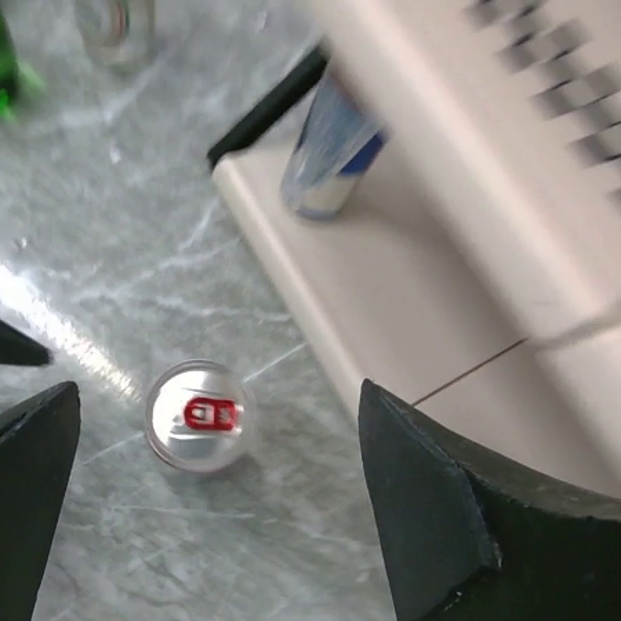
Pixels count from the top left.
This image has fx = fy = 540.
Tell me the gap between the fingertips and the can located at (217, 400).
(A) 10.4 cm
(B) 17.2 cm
A
